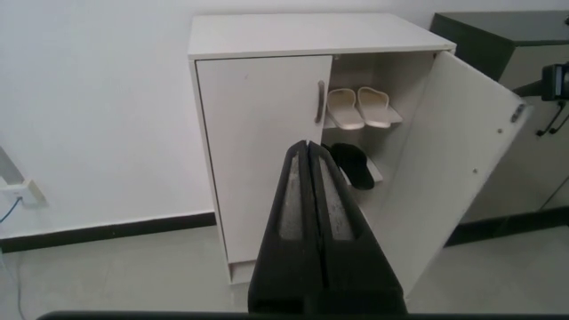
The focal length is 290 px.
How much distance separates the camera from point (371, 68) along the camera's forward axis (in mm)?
797

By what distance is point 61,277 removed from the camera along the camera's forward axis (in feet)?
2.94

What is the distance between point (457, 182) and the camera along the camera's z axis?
0.56 m

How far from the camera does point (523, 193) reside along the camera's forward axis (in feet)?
3.05

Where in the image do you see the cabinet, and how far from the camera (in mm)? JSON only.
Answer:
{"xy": [311, 31], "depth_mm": 536}

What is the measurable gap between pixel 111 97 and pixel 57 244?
595 mm

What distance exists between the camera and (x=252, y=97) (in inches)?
19.42

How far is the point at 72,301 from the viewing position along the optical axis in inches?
33.43

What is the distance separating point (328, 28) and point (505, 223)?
3.275ft

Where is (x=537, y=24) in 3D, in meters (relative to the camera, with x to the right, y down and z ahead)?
(0.586, -0.324, 0.669)

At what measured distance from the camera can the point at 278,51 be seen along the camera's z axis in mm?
451

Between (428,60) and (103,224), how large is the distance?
1033 mm

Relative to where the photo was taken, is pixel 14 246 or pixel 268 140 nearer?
pixel 268 140

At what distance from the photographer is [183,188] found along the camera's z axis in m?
0.93

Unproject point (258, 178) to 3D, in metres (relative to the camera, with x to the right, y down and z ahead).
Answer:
(-0.053, 0.028, 0.616)

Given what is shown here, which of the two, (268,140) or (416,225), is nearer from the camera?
(268,140)

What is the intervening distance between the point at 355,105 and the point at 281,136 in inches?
9.84

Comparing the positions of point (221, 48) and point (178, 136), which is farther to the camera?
point (178, 136)
